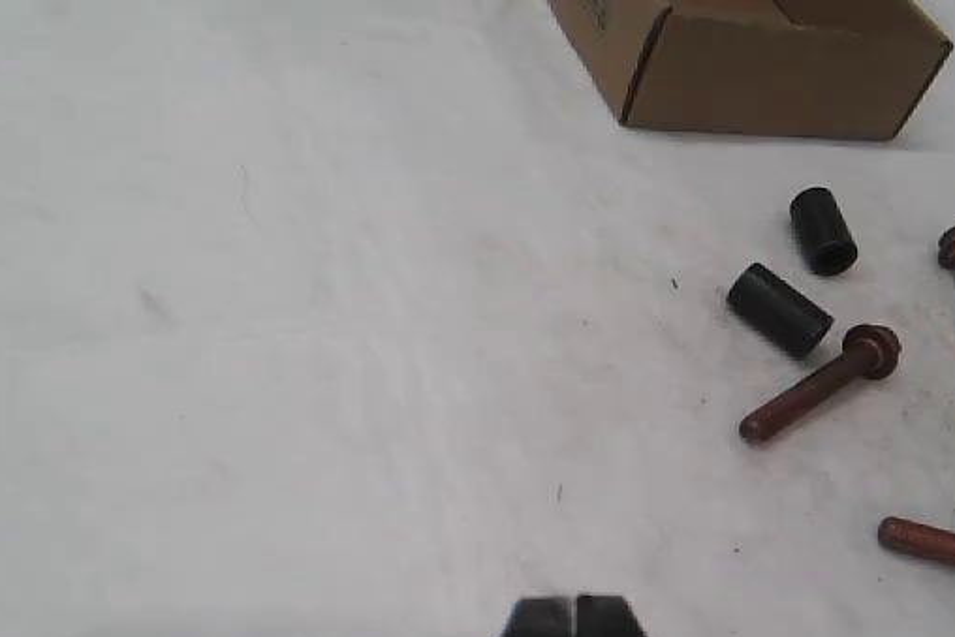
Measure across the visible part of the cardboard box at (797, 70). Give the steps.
Actual span ≈ 15.3 cm
Edges: (591, 70), (937, 70)
Span in pixels = 937 - 591 = 346 px
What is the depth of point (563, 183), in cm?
34.8
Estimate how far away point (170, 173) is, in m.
0.288
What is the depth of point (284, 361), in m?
0.252
